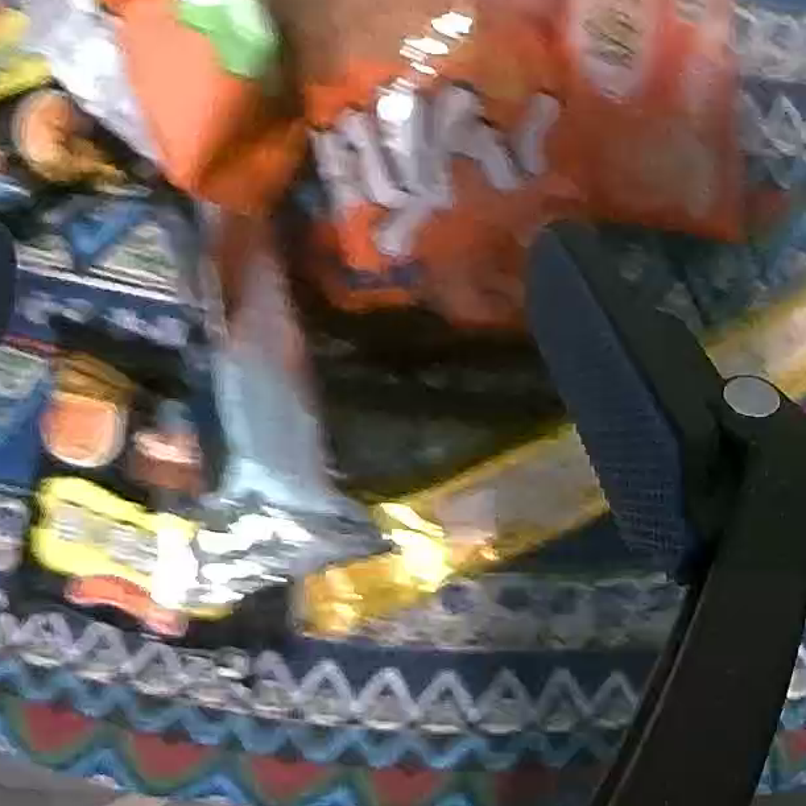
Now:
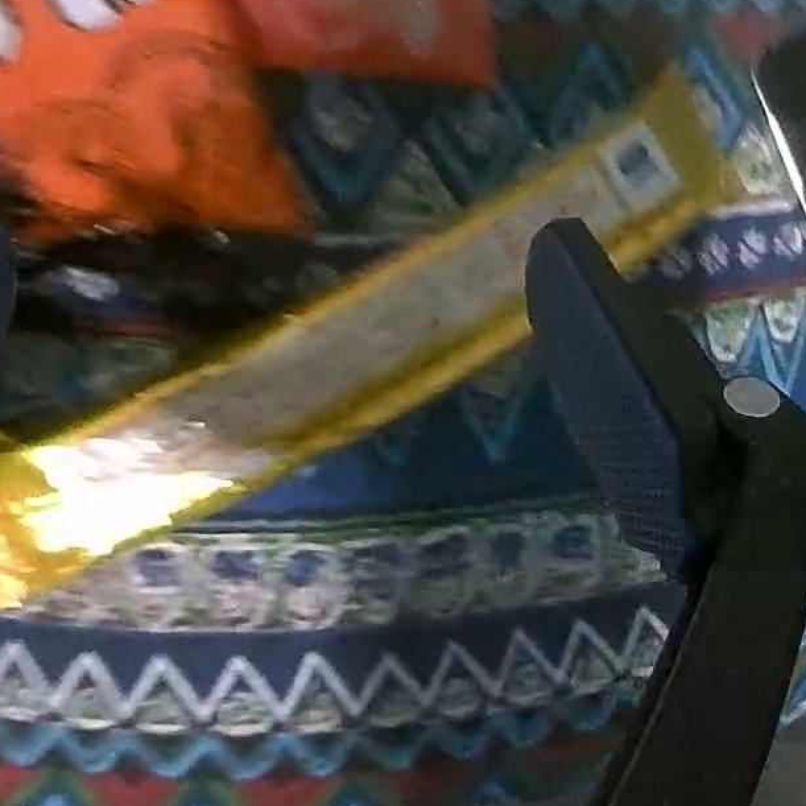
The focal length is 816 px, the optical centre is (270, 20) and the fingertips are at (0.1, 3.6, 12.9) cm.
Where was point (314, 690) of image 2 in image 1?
[559, 697]
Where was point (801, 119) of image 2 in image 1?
out of view
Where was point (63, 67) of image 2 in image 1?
[484, 220]
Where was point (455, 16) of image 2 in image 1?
[724, 187]
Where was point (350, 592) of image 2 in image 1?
[595, 621]
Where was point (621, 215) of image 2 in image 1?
out of view
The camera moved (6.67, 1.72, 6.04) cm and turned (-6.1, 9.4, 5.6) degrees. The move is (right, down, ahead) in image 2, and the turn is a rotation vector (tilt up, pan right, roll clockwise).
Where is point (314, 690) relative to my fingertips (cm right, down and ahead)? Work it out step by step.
Same point in image 1: (559, 697)
Lens distortion: too large to triangulate
Depth ~ 15.0 cm
Right of the camera ~ 1.1 cm
Down from the camera ~ 16.5 cm
Offset = (right, down, depth) - fingertips = (1.1, 16.5, 15.0) - (0.1, 3.6, 12.9) = (1.0, 12.9, 2.1) cm
Would the fingertips close on that exact spot? no
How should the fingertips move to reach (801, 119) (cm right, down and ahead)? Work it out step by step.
Same point in image 1: out of view, so can't triangulate
Depth ~ 20.8 cm
Right of the camera ~ 16.1 cm
Down from the camera ~ 3.0 cm
Offset = (right, down, depth) - fingertips = (16.1, 3.0, 20.8) - (0.1, 3.6, 12.9) = (16.0, -0.6, 7.9) cm
Would the fingertips close on that exact spot? no
